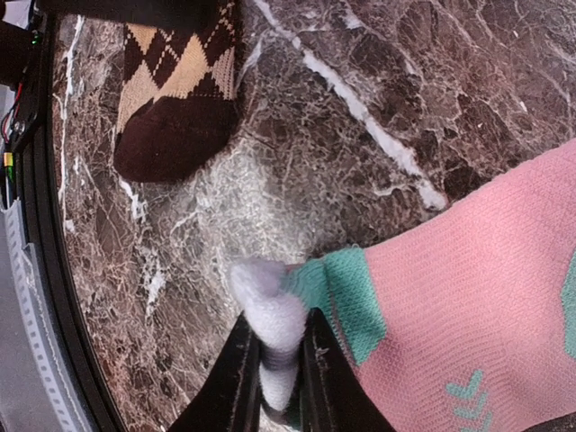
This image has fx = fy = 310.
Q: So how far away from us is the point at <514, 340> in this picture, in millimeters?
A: Roughly 69 mm.
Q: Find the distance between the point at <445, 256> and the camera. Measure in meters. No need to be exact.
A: Looks like 0.08 m.
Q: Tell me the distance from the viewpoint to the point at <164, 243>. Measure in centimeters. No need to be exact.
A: I'd estimate 14 cm.
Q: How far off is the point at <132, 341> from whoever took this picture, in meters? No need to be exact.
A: I'd estimate 0.15 m.
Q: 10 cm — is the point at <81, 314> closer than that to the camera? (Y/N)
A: N
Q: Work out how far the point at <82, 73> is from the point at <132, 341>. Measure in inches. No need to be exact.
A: Approximately 8 in.
